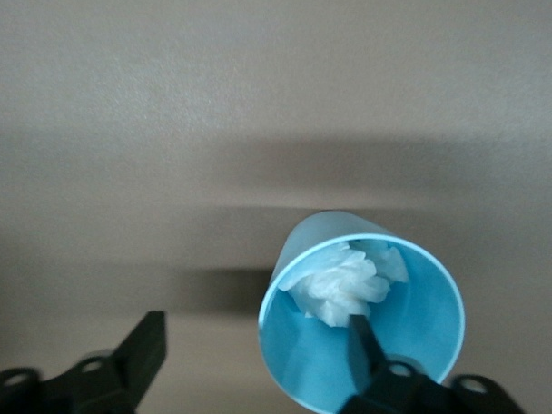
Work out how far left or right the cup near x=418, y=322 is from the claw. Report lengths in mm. 73 mm right
